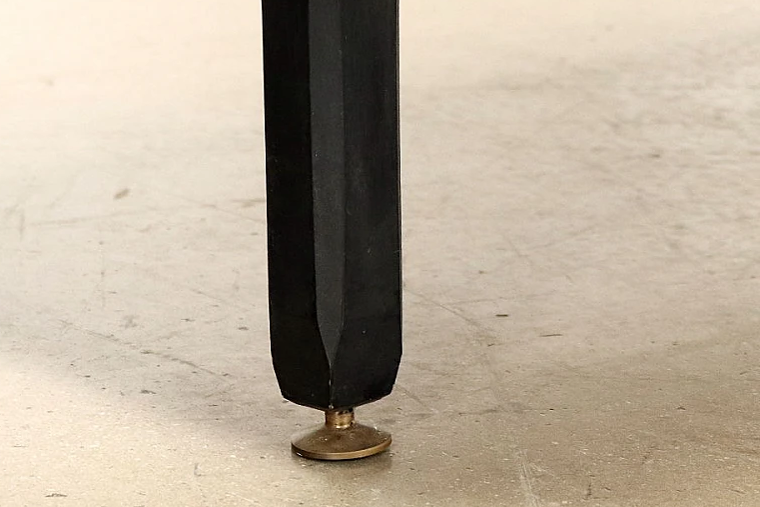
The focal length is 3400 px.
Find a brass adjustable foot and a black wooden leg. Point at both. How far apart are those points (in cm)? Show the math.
Brass adjustable foot: pixel (341, 439), depth ≈ 106.4 cm
Black wooden leg: pixel (332, 101), depth ≈ 102.6 cm
Offset in the image plane ≈ 10.7 cm
Depth offset = 106.4 - 102.6 = 3.8 cm
Distance = √(offset in the image plane² + depth offset²) = √(10.7² + 3.8²) = 11.4 cm
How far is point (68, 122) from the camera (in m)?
1.503
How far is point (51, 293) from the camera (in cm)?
123.6
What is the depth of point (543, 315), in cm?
119.2
